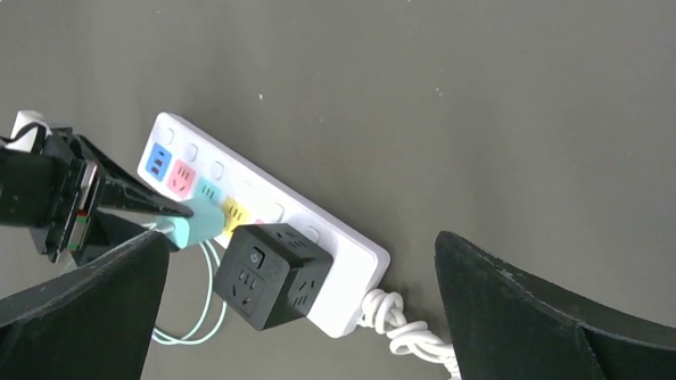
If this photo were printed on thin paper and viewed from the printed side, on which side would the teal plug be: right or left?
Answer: Left.
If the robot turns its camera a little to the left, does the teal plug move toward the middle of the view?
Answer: Yes.
